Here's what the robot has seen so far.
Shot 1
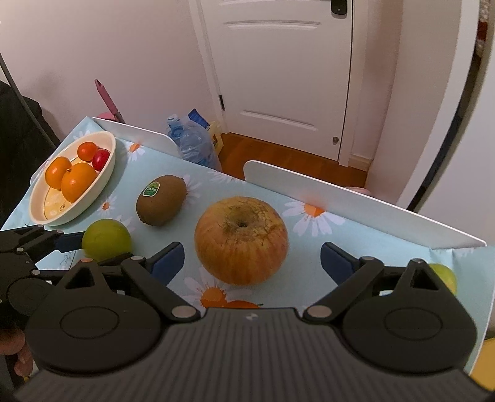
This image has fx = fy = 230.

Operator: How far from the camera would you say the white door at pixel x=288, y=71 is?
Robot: 1.03 m
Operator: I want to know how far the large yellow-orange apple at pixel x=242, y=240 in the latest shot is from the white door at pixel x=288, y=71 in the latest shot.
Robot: 1.10 m
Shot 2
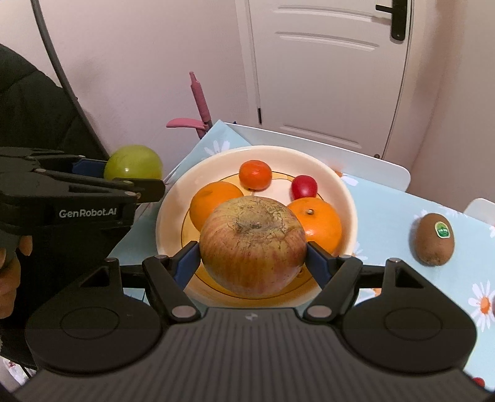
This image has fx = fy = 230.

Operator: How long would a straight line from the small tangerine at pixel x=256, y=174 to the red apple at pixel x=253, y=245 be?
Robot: 0.15 m
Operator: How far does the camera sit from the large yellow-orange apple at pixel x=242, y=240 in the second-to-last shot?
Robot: 0.14 m
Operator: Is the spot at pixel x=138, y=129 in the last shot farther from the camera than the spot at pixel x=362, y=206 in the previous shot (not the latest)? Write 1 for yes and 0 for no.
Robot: 1
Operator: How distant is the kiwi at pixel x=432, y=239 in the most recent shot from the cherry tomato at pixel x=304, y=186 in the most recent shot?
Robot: 0.15 m
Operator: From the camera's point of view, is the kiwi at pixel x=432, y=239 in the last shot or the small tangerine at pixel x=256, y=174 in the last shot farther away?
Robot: The small tangerine
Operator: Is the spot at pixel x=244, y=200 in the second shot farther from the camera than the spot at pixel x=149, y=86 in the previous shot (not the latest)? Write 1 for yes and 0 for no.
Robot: 0
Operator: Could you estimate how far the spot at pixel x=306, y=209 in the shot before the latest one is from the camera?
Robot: 0.23 m
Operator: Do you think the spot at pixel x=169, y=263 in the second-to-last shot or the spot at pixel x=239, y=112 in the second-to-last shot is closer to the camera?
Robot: The spot at pixel x=169, y=263 in the second-to-last shot
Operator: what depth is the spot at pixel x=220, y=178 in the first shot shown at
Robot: 0.27 m
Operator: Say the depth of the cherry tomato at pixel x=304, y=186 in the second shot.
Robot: 0.25 m
